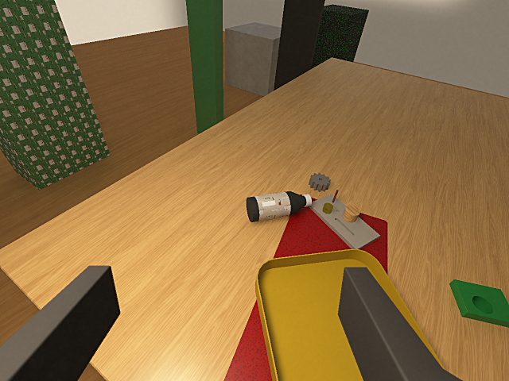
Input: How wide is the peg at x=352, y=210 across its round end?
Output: 3.4 centimetres
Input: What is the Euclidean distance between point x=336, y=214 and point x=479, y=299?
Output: 30.5 centimetres
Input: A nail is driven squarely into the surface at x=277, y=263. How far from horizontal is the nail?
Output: 1 deg
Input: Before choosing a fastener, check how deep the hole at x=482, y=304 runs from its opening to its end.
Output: 1.6 centimetres
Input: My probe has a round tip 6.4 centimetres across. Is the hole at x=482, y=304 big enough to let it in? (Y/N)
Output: N
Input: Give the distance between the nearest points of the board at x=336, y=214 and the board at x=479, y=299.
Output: 15.2 centimetres
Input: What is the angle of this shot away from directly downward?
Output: 48 deg
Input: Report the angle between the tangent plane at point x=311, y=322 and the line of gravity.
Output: 90 deg
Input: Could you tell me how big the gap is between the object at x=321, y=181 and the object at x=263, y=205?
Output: 6.7 centimetres
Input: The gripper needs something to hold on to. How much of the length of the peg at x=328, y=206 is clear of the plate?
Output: 1.6 centimetres
